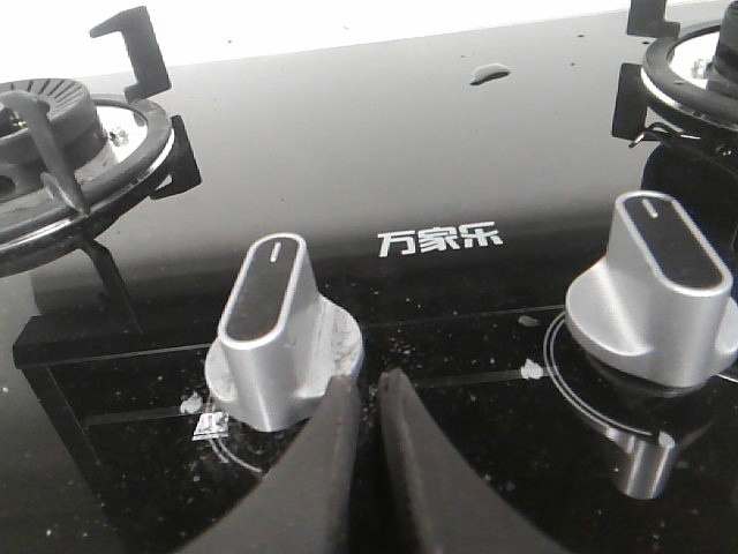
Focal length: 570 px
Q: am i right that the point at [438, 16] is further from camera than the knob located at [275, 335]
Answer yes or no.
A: Yes
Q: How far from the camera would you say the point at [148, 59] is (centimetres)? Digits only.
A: 35.1
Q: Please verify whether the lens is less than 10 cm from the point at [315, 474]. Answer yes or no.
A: Yes
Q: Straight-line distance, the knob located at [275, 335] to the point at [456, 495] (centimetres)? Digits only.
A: 6.3
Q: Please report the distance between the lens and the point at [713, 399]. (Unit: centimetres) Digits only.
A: 14.7
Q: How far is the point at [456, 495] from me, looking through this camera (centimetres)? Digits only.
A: 7.3
